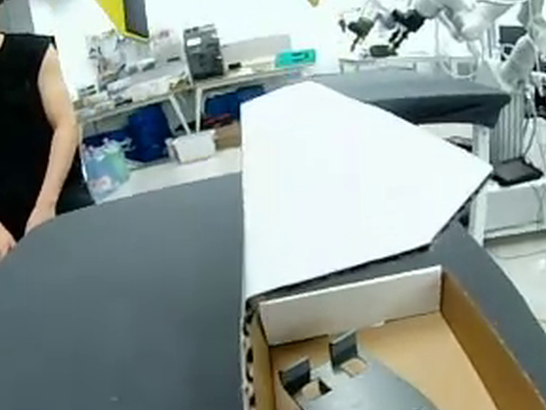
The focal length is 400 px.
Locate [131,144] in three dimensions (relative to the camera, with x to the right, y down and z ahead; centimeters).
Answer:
(-159.4, -73.8, 435.0)

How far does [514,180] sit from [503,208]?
0.470 ft

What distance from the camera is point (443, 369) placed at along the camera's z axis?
21.1 centimetres

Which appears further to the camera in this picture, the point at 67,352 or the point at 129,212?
the point at 129,212

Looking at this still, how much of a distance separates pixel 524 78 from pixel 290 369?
75.65 inches

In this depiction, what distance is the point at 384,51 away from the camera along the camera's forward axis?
3.690 m

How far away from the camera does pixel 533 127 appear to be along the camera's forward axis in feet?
5.504

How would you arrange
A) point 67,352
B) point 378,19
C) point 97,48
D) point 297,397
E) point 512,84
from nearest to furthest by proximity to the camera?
point 297,397 → point 67,352 → point 512,84 → point 378,19 → point 97,48

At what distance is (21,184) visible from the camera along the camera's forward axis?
39.83 inches

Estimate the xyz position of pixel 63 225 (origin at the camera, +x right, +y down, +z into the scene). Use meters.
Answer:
(-0.374, 0.024, 0.647)

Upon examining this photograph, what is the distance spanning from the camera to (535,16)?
126.1 cm

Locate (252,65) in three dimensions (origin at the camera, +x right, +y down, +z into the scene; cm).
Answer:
(-22.5, -164.3, 446.1)

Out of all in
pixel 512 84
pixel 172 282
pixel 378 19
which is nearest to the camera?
pixel 172 282

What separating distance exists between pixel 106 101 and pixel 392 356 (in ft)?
15.354

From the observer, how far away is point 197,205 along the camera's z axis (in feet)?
1.918

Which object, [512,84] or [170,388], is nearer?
[170,388]

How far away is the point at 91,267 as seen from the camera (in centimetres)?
46.2

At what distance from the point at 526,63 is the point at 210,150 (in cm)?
315.1

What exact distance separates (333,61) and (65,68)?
3336 mm

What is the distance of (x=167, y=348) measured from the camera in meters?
0.293

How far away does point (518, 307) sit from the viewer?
0.869 ft

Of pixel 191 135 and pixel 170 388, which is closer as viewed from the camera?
pixel 170 388

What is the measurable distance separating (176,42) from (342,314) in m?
4.802
